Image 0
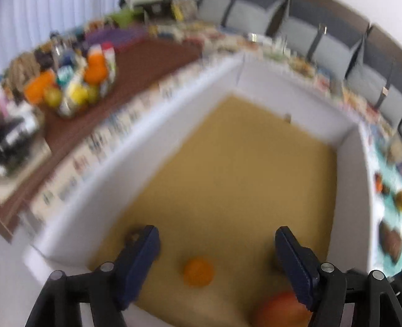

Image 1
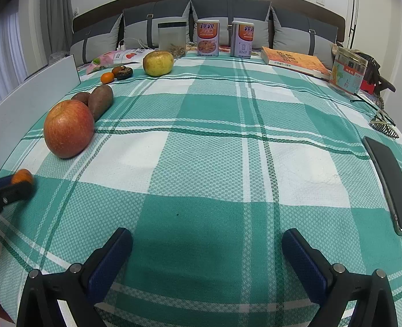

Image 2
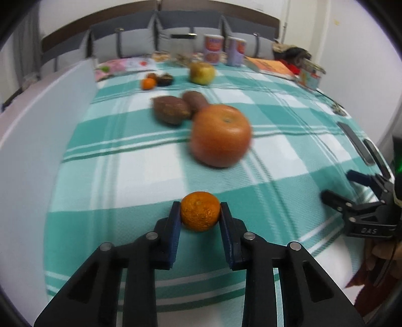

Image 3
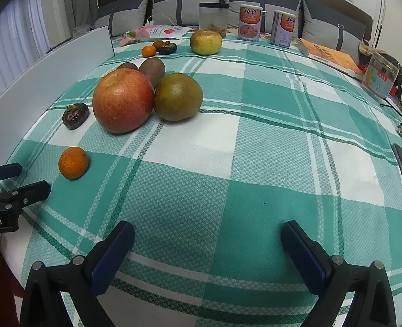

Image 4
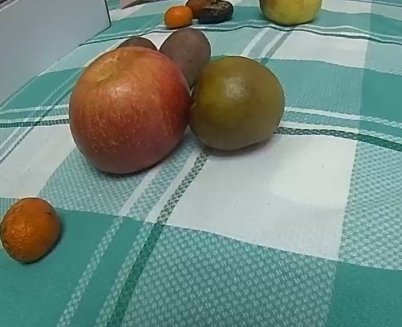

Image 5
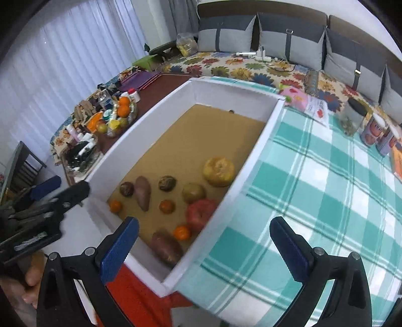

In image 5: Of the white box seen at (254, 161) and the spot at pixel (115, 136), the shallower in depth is the white box seen at (254, 161).
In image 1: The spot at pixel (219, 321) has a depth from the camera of 67 mm.
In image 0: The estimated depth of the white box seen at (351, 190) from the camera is 234 mm.
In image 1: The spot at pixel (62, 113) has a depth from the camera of 137 mm.
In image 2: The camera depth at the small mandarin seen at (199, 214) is 104 mm.
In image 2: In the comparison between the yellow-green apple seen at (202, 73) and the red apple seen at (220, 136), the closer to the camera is the red apple.
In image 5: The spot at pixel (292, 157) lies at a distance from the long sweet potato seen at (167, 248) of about 358 mm.
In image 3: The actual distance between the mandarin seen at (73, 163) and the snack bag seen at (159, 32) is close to 480 mm.
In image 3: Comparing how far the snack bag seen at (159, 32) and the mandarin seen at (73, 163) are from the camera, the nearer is the mandarin.
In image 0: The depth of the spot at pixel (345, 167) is 292 mm.
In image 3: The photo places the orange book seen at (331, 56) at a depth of 337 mm.
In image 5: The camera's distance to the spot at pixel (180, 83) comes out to 813 mm.
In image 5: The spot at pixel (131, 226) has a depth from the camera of 96 mm.
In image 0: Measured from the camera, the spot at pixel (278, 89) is 380 mm away.
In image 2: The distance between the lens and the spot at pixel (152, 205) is 139 mm.
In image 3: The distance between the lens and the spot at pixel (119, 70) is 142 mm.
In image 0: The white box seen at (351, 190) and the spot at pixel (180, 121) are 291 mm apart.
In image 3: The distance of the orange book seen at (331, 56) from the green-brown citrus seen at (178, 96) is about 525 mm.
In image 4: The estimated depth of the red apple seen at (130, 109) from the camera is 160 mm.
